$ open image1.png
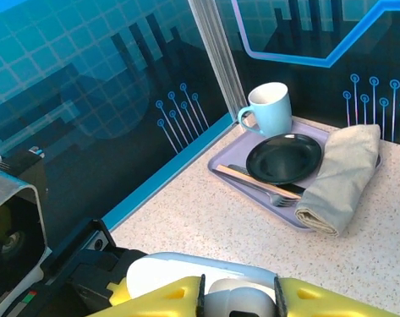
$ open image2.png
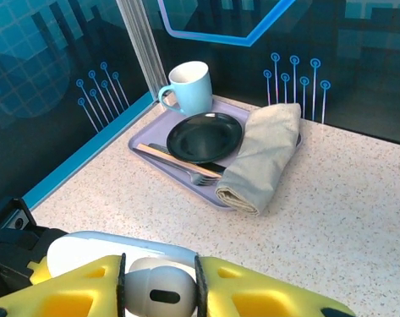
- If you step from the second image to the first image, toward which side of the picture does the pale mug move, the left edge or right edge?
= right edge
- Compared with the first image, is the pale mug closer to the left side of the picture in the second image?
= yes
